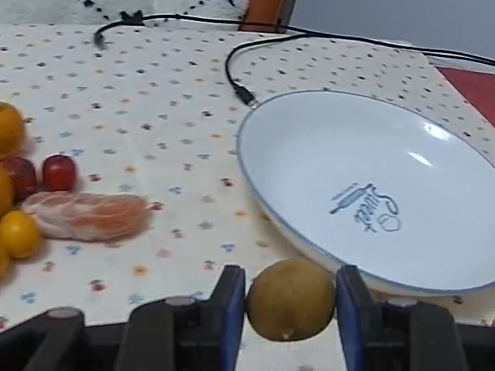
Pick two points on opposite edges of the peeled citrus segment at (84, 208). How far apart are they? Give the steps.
True size: about 2.6 cm
Endpoints: (83, 240), (86, 192)
Size in pixels = sqrt((86 - 83)^2 + (240 - 192)^2) = 48 px
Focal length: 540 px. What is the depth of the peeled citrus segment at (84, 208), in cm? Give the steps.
Distance from the camera = focal length * true size / size in pixels = 540 * 2.6 / 48 = 29.2 cm
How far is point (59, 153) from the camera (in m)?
0.331
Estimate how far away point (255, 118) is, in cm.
36.2
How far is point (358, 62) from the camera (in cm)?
59.1
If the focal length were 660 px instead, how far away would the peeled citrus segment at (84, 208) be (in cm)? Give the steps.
Distance from the camera = focal length * true size / size in pixels = 660 * 2.6 / 48 = 35.8 cm
